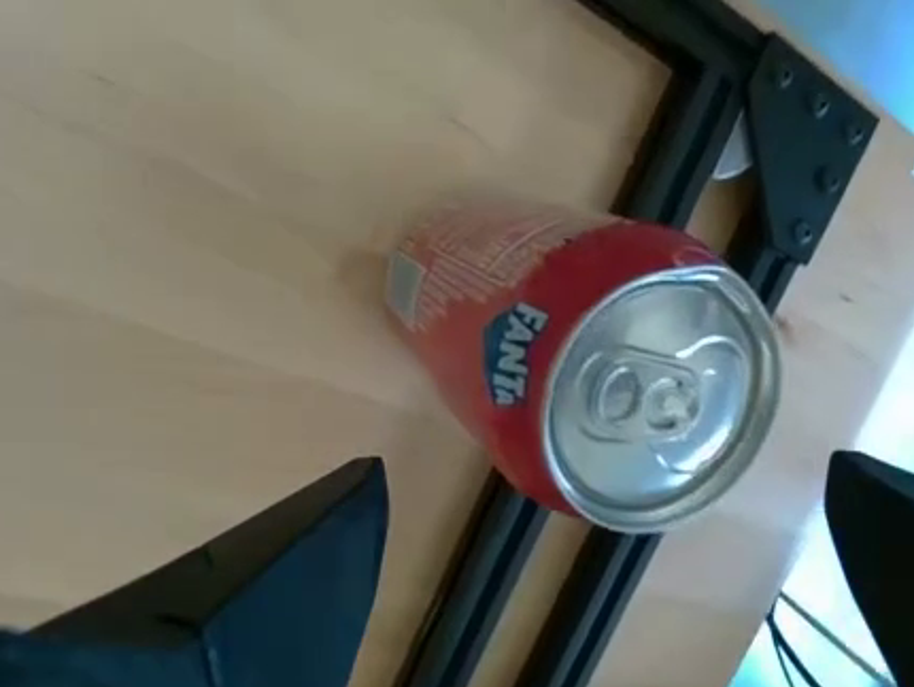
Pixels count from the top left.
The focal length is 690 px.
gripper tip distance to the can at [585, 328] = 1.1in
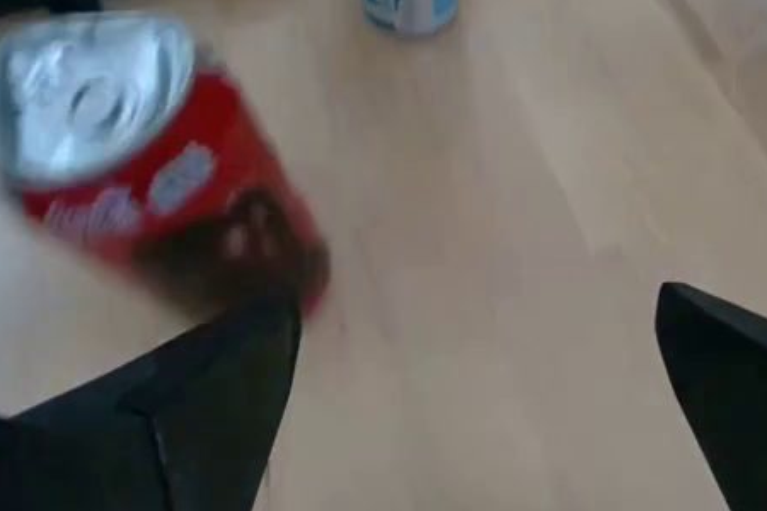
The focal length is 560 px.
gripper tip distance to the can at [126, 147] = 3.5in
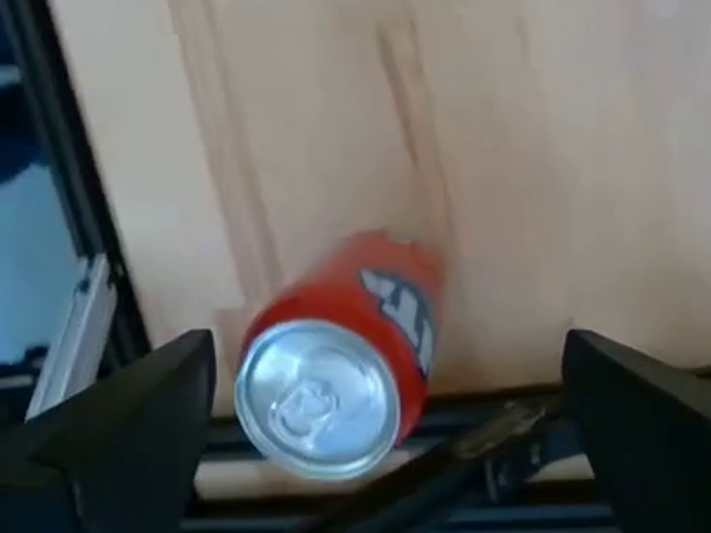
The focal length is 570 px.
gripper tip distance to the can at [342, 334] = 2.4in
